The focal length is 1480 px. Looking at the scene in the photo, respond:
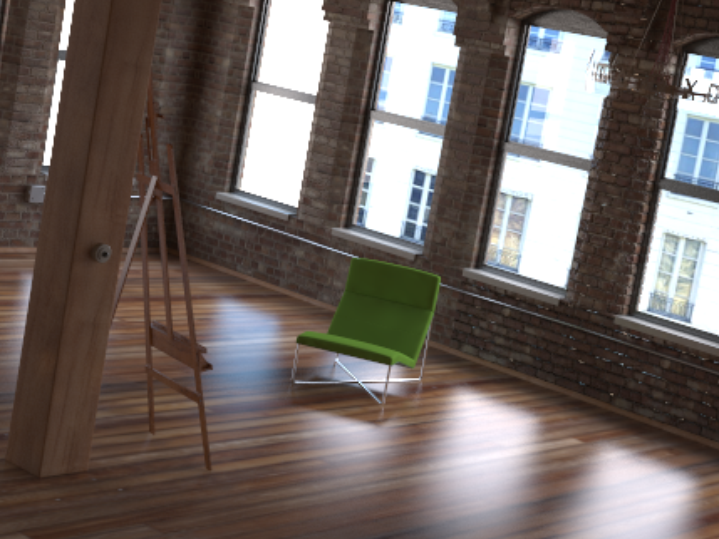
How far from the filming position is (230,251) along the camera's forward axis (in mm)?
13598

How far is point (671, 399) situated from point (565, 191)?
1.84 m

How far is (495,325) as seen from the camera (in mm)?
11545

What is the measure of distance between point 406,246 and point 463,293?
82cm

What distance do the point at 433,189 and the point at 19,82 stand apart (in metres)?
3.55

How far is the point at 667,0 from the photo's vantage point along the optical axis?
1042 centimetres

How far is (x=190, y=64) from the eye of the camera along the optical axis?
1379 cm

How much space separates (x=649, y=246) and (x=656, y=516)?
112 inches

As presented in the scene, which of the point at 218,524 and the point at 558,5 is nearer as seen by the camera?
the point at 218,524

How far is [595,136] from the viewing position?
11.1 m

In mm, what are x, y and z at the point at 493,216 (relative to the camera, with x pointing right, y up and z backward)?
(1068, 420, -11764)

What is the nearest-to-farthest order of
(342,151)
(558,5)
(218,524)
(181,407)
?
(218,524) < (181,407) < (558,5) < (342,151)

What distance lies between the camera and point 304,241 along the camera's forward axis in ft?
42.5

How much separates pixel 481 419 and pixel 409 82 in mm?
3544

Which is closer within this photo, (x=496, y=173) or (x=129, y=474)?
(x=129, y=474)

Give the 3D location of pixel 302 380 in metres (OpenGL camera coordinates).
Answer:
(-0.38, -0.76, -10.20)

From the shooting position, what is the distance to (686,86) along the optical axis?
773 centimetres

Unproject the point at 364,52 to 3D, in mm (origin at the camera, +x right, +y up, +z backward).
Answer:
(46, 1836, -12538)

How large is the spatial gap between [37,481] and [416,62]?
598 centimetres

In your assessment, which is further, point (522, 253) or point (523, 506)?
point (522, 253)

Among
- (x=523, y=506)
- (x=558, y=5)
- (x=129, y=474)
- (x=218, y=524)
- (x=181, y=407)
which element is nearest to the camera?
(x=218, y=524)

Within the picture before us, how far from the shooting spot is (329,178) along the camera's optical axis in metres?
12.8

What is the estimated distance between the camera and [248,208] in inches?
528
